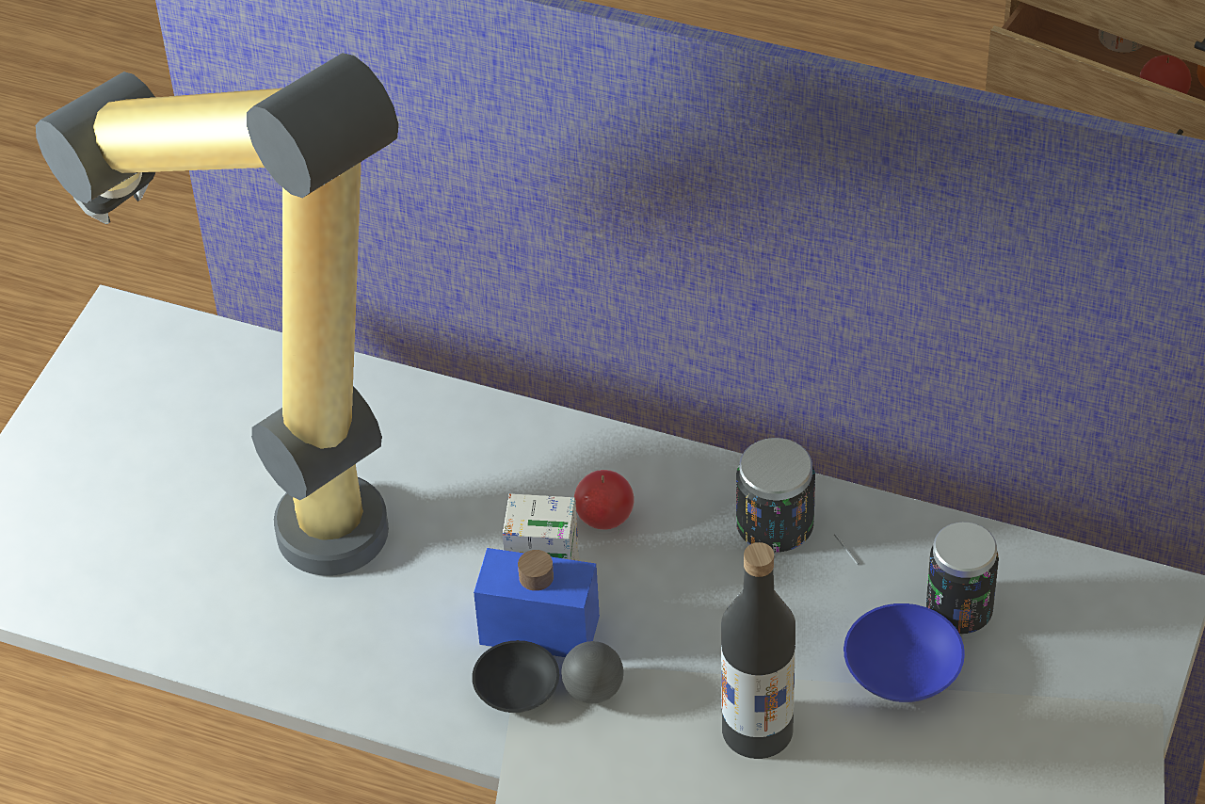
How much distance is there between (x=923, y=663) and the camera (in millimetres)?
3159

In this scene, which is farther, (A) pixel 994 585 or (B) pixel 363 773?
(B) pixel 363 773

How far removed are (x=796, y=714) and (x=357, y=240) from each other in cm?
71.4

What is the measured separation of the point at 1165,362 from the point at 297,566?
102.8cm

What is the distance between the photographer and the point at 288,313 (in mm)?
2953

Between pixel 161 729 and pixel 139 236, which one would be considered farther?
pixel 139 236

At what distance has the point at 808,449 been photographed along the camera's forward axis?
3.73m

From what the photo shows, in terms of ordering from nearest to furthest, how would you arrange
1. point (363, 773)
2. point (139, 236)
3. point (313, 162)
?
point (313, 162), point (363, 773), point (139, 236)

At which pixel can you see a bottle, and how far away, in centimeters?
[758, 662], 296.0 centimeters

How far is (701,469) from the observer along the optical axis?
3.36 m

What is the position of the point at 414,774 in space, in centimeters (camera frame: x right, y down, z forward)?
(-27.0, 53.5, 418.8)

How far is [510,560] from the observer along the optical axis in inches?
124.28

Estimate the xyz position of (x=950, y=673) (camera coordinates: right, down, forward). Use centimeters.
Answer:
(37.3, 29.2, 313.1)

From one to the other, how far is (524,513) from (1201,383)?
2.688 ft

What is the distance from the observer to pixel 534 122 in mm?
3474

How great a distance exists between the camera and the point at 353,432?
3.16 meters

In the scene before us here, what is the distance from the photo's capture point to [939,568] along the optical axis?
10.255 feet

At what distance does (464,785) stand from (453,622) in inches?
39.26
